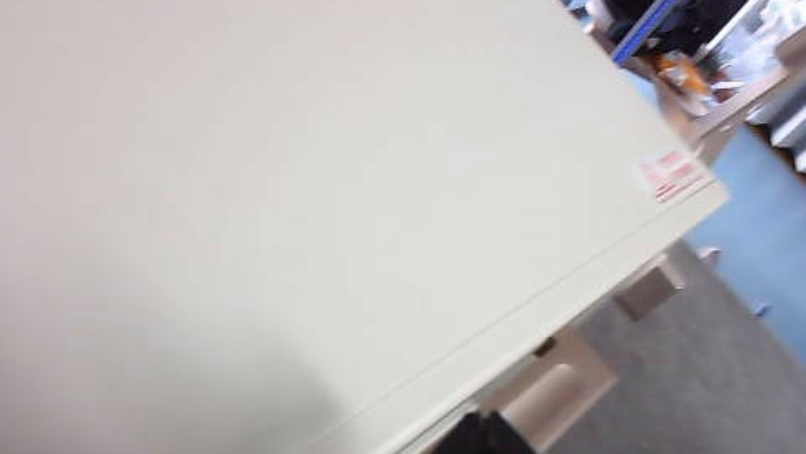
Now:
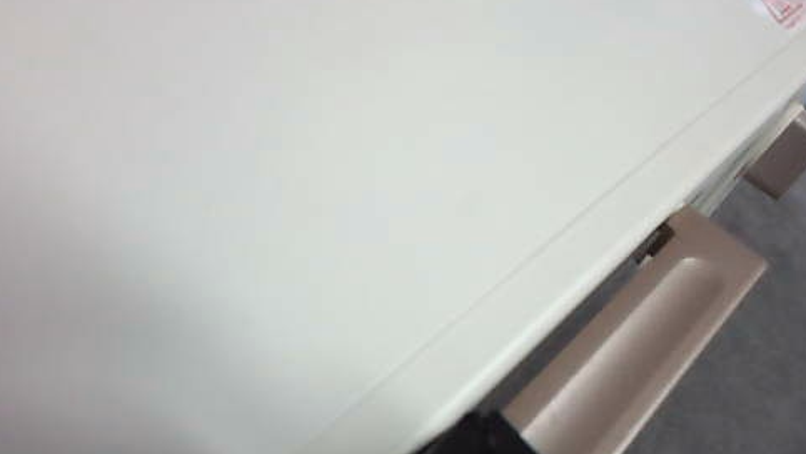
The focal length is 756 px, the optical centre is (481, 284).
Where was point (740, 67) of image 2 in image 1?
[622, 228]
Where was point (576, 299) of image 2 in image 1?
[482, 386]
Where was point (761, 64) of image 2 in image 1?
[638, 228]
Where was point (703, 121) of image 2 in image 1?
[589, 266]
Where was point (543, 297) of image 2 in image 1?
[460, 381]
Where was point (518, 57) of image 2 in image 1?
[466, 194]
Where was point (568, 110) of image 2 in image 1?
[496, 242]
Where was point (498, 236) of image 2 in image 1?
[435, 330]
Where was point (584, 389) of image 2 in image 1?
hidden
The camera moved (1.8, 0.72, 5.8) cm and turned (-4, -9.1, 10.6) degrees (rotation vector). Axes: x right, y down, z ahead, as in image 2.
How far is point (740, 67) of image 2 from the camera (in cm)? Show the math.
Same point in image 1: (622, 228)
Lens distortion: small
Corrected for the turn = (622, 228) rotated by (4, 9.1, -10.6) degrees = (734, 133)
Parallax in y = 133 - 67 = 66 px
Pixels from centre = 133 - 284 = -151 px
Depth = (focal length · move down - pixels from centre · move ahead) / parallax = (756 · 0.72 - (-151) · 5.8) / 66 = (544.32 - (-875.8)) / 66 = 1420.12 / 66 = 21.5 cm
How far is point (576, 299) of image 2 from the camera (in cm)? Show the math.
Same point in image 1: (482, 386)
Lens distortion: small
Corrected for the turn = (482, 386) rotated by (4, 9.1, -10.6) degrees = (616, 321)
Parallax in x = 616 - 576 = 40 px
Pixels from centre = 616 - 481 = 135 px
Depth = (focal length · move right - pixels from centre · move ahead) / parallax = (756 · 1.8 - 135 · 5.8) / 40 = (1360.8 - 783) / 40 = 577.8 / 40 = 14.4 cm
